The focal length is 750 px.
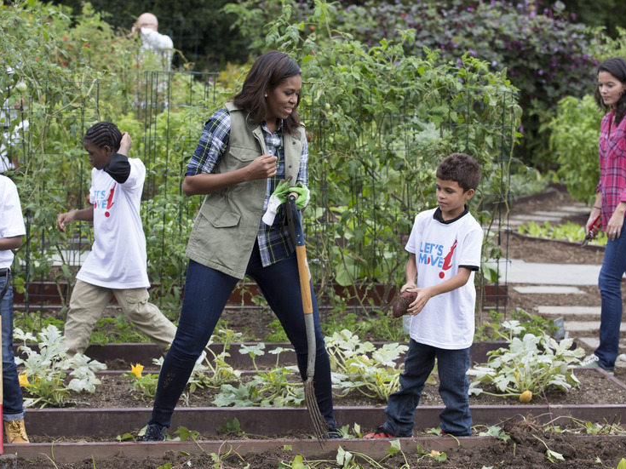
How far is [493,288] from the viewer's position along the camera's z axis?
5852mm

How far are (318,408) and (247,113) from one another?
1.26 metres

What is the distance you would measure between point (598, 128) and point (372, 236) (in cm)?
623

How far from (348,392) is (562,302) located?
3.42m

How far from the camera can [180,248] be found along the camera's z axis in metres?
4.98

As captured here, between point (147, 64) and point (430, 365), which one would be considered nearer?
point (430, 365)

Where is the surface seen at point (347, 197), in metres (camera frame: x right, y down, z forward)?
(0.23, -0.25, 5.18)

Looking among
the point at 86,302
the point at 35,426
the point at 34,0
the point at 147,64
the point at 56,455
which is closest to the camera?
the point at 56,455

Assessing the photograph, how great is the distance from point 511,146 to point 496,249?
733mm

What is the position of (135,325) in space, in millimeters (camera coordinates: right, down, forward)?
(-1010, 520, 4302)

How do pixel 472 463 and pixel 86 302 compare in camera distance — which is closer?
pixel 472 463

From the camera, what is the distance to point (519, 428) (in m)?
2.94

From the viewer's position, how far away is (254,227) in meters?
2.98

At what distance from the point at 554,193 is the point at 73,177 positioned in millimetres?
10192

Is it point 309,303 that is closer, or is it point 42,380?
point 309,303

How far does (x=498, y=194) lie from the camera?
5.13m

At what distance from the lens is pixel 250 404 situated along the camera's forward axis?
3.55 metres

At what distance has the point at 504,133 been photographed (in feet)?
16.8

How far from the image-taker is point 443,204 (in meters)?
3.14

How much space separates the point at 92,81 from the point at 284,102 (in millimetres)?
2480

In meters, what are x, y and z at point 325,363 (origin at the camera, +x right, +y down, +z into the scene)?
(0.05, 0.54, 3.14)

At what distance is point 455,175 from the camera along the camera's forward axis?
10.1ft

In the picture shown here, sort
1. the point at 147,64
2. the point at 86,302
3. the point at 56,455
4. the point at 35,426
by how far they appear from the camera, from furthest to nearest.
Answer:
the point at 147,64 → the point at 86,302 → the point at 35,426 → the point at 56,455
